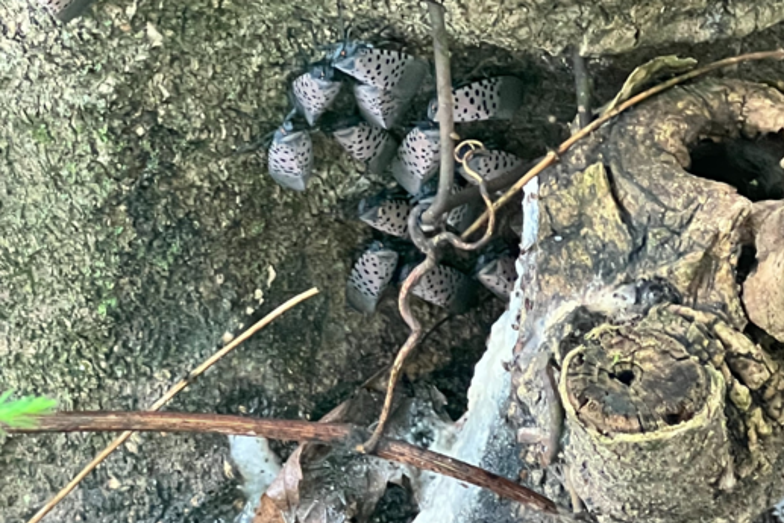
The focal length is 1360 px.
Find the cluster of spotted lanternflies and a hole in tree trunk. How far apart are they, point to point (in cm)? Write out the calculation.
Cluster of spotted lanternflies: at (399, 161), depth: about 41.8 cm
Hole in tree trunk: at (745, 164), depth: about 35.4 cm
Offset in the image plane: about 9.4 cm
Depth offset = 41.8 - 35.4 = 6.4 cm
Total distance = sqrt(offset in the image plane^2 + depth offset^2) = sqrt(9.4^2 + 6.4^2) = 11.4 cm
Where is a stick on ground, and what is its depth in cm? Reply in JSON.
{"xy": [285, 434], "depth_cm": 34.4}
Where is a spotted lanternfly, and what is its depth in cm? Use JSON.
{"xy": [484, 100], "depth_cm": 39.2}
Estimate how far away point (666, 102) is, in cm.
33.4
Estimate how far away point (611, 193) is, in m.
0.329
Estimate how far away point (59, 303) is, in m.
0.395
